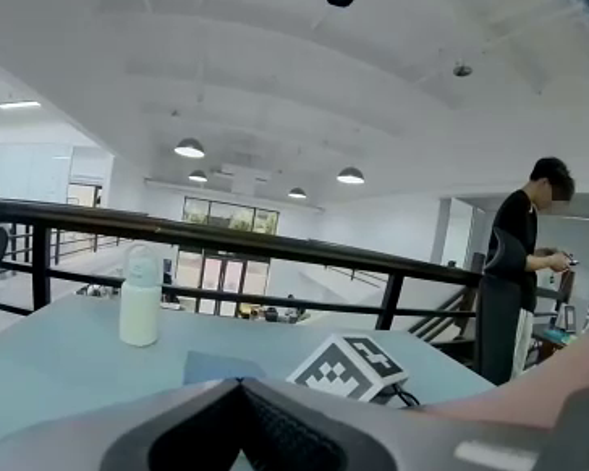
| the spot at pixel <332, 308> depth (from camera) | 94.6 centimetres |
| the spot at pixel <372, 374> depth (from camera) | 17.5 centimetres |
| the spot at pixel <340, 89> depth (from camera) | 390.4 centimetres |
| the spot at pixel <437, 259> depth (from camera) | 450.1 centimetres |
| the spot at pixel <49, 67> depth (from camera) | 143.7 centimetres |
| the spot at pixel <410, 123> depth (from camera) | 452.6 centimetres |
